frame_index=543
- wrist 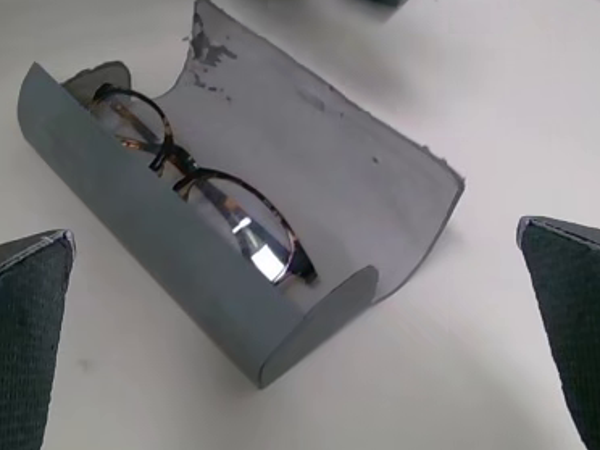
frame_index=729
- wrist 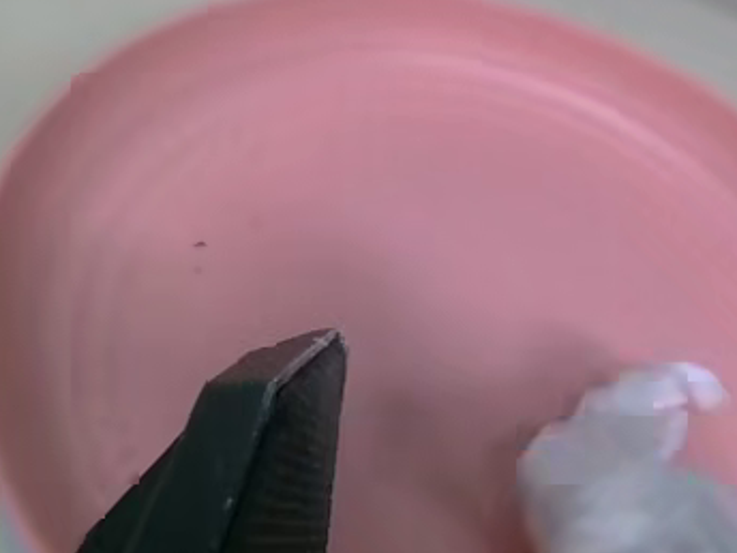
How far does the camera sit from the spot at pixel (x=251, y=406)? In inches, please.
Approximately 3.0 inches
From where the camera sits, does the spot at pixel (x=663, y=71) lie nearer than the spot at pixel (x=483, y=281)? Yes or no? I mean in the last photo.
No
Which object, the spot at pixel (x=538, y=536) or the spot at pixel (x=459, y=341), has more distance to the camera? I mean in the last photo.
The spot at pixel (x=459, y=341)
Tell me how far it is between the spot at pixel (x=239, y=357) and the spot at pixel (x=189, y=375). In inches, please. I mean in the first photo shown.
Approximately 0.7 inches
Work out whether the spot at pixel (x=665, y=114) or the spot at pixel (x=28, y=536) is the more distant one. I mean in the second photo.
The spot at pixel (x=665, y=114)
